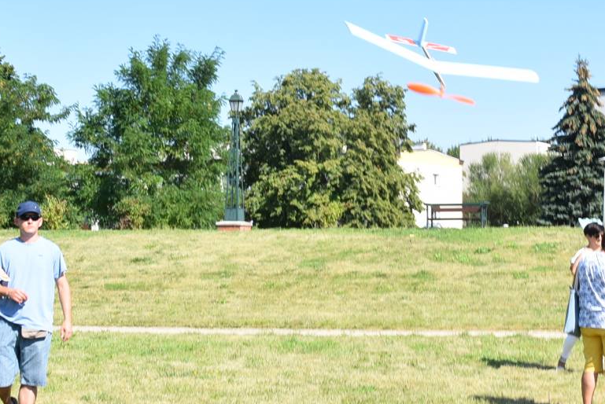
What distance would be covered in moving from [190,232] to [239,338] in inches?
745

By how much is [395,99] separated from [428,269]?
131 feet

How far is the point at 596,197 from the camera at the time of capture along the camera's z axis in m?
56.5

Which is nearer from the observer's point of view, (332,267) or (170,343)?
(170,343)

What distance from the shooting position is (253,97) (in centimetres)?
6957

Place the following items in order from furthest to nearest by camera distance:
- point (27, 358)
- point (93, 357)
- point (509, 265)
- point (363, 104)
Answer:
1. point (363, 104)
2. point (509, 265)
3. point (93, 357)
4. point (27, 358)

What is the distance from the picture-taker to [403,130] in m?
67.3

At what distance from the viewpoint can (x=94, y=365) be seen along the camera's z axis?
15070 millimetres

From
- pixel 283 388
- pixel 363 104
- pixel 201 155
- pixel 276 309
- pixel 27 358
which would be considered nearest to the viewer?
pixel 27 358

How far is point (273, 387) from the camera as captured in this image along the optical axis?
12.7 m

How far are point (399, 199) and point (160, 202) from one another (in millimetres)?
18057

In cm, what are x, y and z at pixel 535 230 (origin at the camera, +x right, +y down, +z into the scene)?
(742, 93, 3417)

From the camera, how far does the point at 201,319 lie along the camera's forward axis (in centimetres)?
2241

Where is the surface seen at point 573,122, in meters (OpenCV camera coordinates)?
(14.55, -4.28, 57.13)

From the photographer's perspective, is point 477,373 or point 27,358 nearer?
point 27,358

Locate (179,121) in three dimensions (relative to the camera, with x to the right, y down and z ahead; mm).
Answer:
(-5782, -3879, 53189)

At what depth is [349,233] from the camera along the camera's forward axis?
117 ft

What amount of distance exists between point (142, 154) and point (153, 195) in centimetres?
209

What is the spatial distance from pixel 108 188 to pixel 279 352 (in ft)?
124

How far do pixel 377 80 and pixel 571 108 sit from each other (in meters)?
14.4

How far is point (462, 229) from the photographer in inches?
1341

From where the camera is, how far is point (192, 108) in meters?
53.1

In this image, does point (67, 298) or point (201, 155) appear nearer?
point (67, 298)
